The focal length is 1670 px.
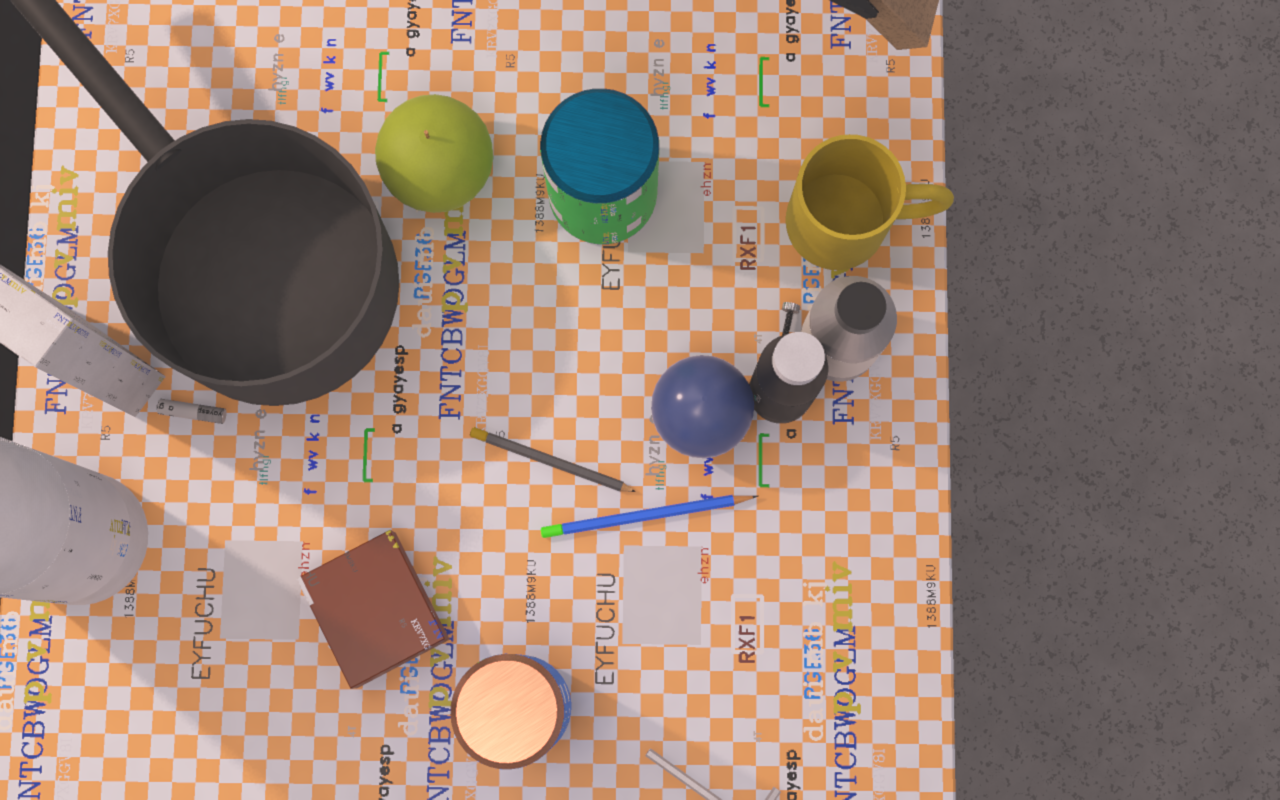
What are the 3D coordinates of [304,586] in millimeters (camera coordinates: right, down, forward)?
(-215, 119, 1068)

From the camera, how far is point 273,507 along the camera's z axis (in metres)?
1.104

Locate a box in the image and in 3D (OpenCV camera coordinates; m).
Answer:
(372, 609), at (-0.171, 0.134, 1.066)

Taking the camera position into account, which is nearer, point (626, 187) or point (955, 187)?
point (626, 187)

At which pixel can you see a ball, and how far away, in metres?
(702, 406), 1.048 metres

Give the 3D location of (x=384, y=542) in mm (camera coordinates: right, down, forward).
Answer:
(-164, 92, 1073)

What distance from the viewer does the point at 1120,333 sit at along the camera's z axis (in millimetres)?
1896

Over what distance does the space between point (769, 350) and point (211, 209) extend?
398 mm

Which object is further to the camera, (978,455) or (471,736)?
(978,455)

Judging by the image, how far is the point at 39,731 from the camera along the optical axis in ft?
3.545

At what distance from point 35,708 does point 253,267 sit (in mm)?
321

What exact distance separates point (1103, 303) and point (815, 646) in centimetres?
94.9

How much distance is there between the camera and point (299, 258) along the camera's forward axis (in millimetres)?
1126

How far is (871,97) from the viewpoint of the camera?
1150 millimetres

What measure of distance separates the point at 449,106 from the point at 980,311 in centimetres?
96.8

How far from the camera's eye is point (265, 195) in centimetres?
113.3

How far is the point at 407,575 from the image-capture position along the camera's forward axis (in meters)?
1.069

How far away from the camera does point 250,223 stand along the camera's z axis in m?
1.130

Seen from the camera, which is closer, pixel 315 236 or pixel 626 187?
pixel 626 187
